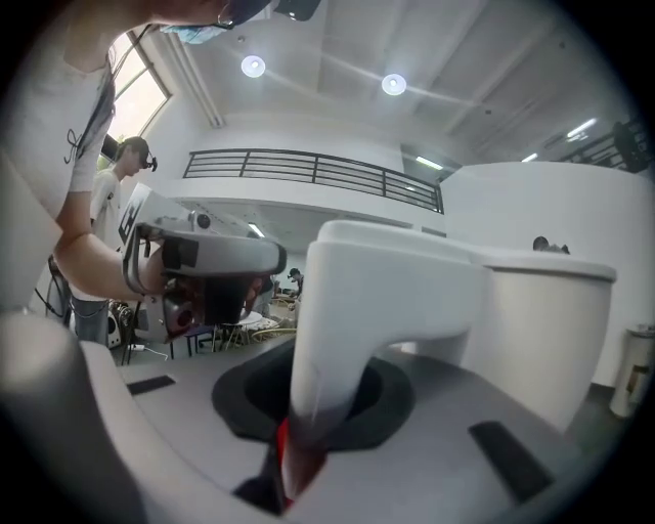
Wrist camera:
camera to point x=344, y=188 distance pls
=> 8.8 ft
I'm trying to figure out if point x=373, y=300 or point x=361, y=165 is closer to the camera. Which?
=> point x=373, y=300
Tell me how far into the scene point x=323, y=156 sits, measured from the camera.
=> 9.2 ft
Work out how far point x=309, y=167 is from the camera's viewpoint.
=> 9.2 ft
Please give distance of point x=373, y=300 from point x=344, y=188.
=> 9.7 ft
